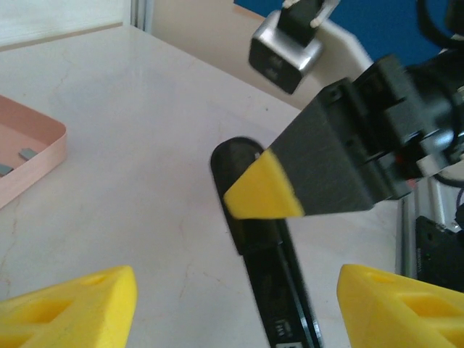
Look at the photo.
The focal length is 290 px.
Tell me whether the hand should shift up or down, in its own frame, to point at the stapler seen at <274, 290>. Move down.
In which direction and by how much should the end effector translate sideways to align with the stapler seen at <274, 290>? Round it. That's 2 cm to the right.
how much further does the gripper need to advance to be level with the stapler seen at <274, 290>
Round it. 4 cm in the pointing direction.
